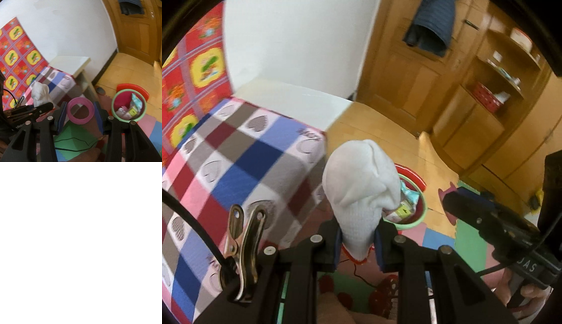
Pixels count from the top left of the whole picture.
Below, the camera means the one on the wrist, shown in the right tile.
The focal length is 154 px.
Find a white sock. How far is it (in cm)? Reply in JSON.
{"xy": [359, 189], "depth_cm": 7.8}
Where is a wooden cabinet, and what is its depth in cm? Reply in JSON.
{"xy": [476, 107], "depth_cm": 85.9}
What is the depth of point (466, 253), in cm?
89.9
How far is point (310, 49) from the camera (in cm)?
57.2
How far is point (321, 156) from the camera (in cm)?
30.3
